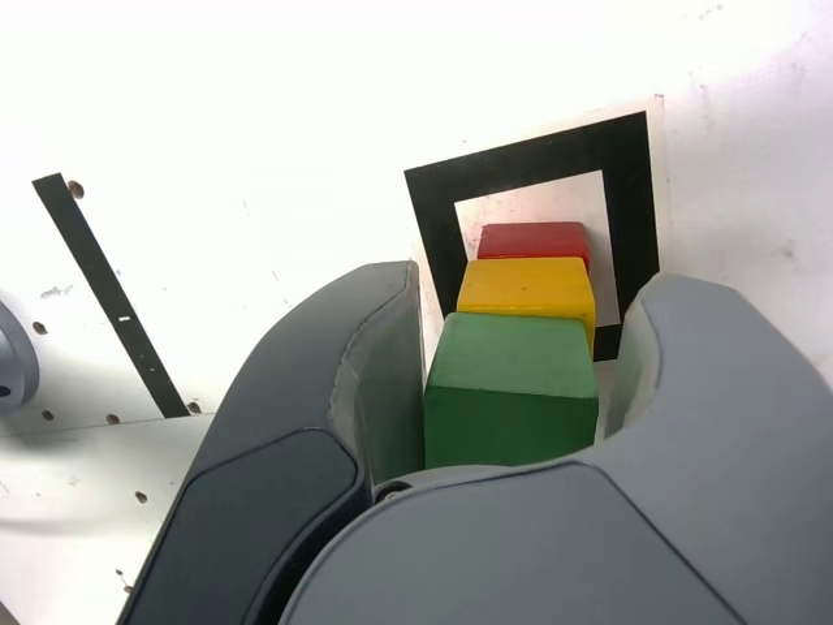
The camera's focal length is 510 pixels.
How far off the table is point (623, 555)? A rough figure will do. approximately 18cm
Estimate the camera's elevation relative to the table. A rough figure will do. approximately 22cm
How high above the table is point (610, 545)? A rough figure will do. approximately 18cm
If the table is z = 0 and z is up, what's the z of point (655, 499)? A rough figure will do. approximately 17cm
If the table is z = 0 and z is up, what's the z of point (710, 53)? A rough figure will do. approximately 0cm
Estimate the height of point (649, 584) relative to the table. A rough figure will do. approximately 18cm
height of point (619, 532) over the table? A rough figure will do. approximately 18cm
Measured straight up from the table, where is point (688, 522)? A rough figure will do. approximately 18cm
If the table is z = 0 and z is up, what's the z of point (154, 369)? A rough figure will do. approximately 0cm
